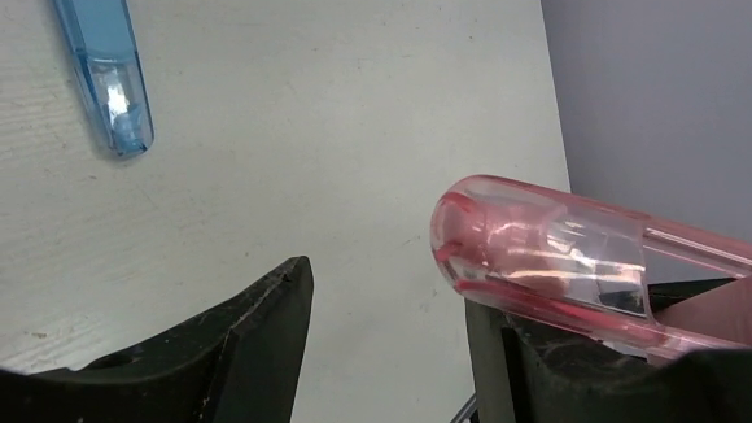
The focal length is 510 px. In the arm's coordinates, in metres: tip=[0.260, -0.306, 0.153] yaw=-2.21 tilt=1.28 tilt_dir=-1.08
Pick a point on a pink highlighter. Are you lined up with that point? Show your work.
Pink highlighter: at (546, 254)
Where the gripper would land if lowered straight down: (386, 270)
Gap right in the picture ≈ -0.021 m, ignoring height (the point only appears right of the landing spot because of the viewpoint)
Gap up in the picture ≈ 0.000 m
Picture right, in the arm's axes = (cos(yaw), sin(yaw)) = (cos(-2.21), sin(-2.21)) = (-0.597, -0.803)
Picture up, in the arm's axes = (-sin(yaw), cos(yaw)) = (0.803, -0.597)
Move = gap right × picture right + gap up × picture up = -0.021 × (-0.597, -0.803) + 0.000 × (0.803, -0.597) = (0.013, 0.017) m
New position = tip + move = (0.260, -0.306) + (0.013, 0.017) = (0.273, -0.289) m
Distance to move = √(0.013² + 0.017²) = 0.021 m
Lined up (within 0.02 m)? 0.021 ≥ 0.02, so no
